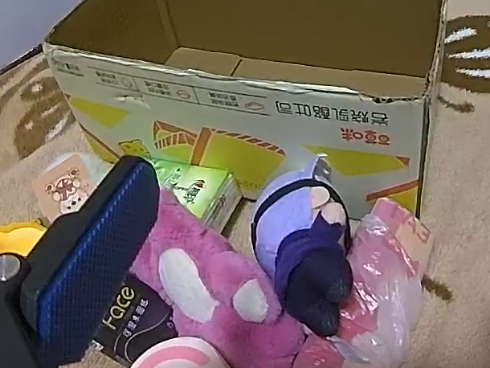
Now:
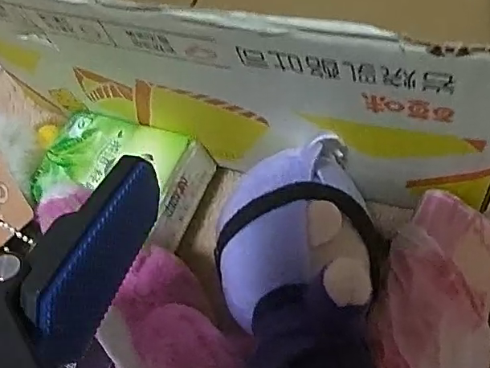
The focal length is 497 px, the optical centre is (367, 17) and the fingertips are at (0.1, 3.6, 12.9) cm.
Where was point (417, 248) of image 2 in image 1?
[373, 226]
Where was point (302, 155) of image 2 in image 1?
[305, 169]
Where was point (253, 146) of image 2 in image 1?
[270, 174]
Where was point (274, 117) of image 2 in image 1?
[289, 149]
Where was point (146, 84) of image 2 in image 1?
[209, 131]
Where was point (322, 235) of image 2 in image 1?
[318, 203]
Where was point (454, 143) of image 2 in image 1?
[391, 161]
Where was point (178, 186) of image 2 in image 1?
[219, 201]
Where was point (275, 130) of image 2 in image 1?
[288, 159]
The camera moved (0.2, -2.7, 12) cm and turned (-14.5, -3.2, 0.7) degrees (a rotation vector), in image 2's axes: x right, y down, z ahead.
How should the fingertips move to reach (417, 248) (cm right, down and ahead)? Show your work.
In image 1: (373, 226)
Lens distortion: large, but it has little effect on this depth
Without the rotation = (373, 226) rotated by (14.5, 3.2, -0.7) degrees = (401, 90)
Parallax in y = 90 - 248 = -158 px
Pixels from centre = 90 - 17 = 73 px
Depth = (focal length * move down - pixels from centre * move ahead) / parallax = (497 * (-2.7) - 73 * 12) / (-158) = (-1341.9 - 876) / (-158) = -2217.9 / (-158) = 14.0 cm
Right of the camera: about 1.5 cm
Down from the camera: about 7.0 cm
From the fingertips = (right, down, depth) - fingertips = (1.5, 7.0, 14.0) - (0.1, 3.6, 12.9) = (1.4, 3.4, 1.1) cm
Between the fingers? no
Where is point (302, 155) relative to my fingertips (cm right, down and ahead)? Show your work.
In image 1: (305, 169)
Lens distortion: small
Without the rotation = (305, 169) rotated by (14.5, 3.2, -0.7) degrees = (336, 39)
Parallax in y = 39 - 155 = -116 px
Pixels from centre = 39 - 17 = 22 px
Depth = (focal length * move down - pixels from centre * move ahead) / parallax = (497 * (-2.7) - 22 * 12) / (-116) = (-1341.9 - 264) / (-116) = -1605.9 / (-116) = 13.8 cm
Right of the camera: about -1.9 cm
Down from the camera: about 4.0 cm
From the fingertips = (right, down, depth) - fingertips = (-1.9, 4.0, 13.8) - (0.1, 3.6, 12.9) = (-2.0, 0.4, 0.9) cm
Between the fingers? maybe
